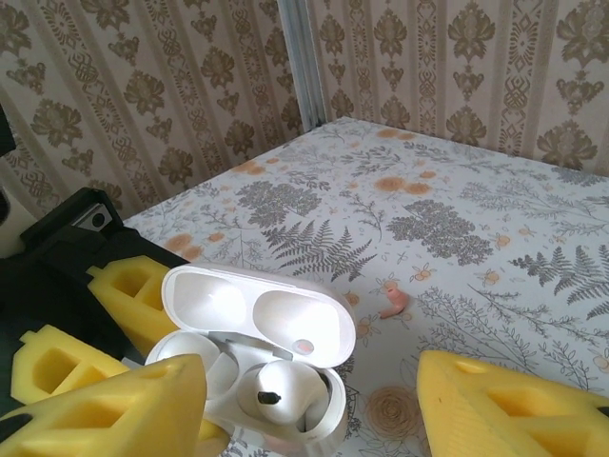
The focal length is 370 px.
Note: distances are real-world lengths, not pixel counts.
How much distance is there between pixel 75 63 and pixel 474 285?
62.4 cm

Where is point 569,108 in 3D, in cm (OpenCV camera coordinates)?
(31.8, -14.6, 44.5)

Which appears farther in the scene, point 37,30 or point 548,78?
point 37,30

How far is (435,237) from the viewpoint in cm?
41.4

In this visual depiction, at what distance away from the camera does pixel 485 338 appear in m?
0.300

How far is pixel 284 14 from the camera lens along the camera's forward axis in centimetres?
71.5

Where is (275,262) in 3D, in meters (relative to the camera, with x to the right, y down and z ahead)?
(-0.037, 0.040, 0.435)

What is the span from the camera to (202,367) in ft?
0.300

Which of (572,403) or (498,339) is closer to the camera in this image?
(572,403)

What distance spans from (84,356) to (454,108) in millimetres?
592

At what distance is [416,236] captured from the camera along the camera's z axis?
0.421 metres

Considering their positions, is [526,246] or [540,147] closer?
[526,246]

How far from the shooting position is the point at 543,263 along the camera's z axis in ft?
1.156

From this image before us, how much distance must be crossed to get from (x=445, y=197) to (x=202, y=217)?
344 millimetres

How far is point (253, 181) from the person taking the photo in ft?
2.037

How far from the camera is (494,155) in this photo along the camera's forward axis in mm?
532

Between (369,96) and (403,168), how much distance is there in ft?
0.718
